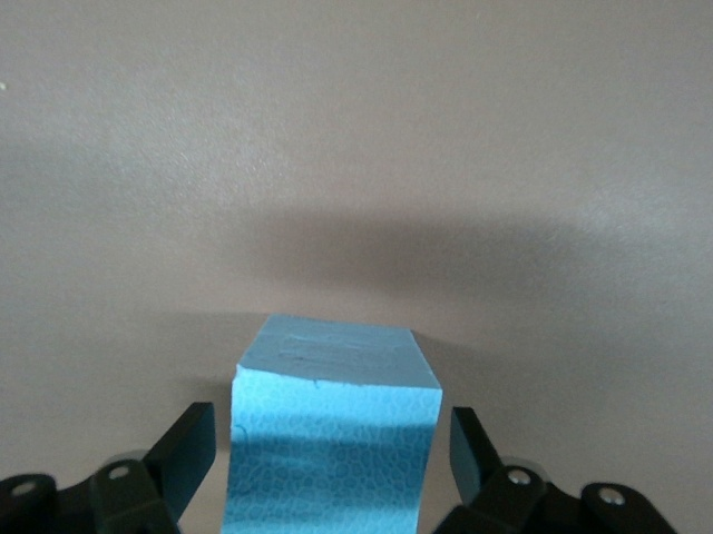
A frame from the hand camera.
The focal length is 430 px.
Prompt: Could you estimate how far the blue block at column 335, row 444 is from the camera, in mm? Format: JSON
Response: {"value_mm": 117}

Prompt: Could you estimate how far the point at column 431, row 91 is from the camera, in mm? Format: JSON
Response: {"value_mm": 162}

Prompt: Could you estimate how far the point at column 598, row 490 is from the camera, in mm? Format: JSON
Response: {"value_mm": 101}

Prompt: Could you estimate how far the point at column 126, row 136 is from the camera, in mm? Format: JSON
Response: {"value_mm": 159}

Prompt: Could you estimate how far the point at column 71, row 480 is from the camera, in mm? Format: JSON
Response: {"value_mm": 176}

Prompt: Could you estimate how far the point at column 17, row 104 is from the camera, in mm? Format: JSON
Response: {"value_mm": 155}

